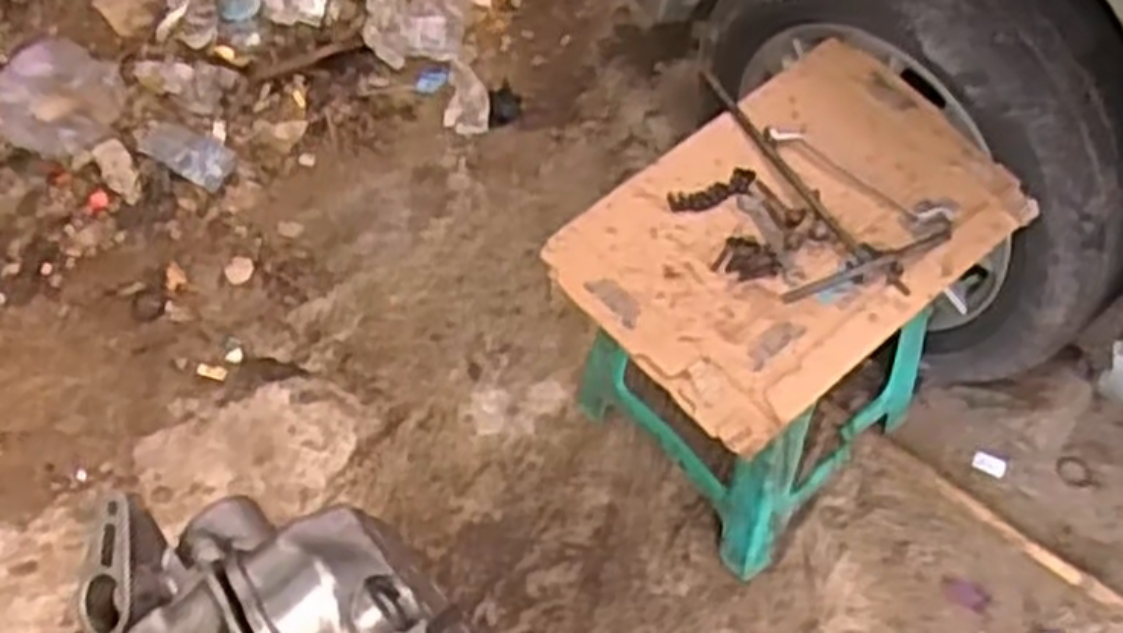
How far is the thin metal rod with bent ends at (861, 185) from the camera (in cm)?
112.8
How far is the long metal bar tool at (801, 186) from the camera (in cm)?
112.6
